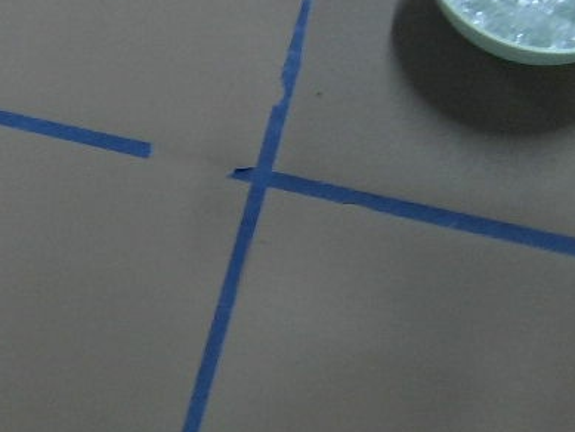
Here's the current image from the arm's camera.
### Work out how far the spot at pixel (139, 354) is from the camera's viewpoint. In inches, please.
15.6 inches

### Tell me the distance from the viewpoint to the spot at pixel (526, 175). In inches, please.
15.3 inches

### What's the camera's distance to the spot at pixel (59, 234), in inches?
16.4 inches

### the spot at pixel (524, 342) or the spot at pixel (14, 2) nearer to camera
The spot at pixel (524, 342)

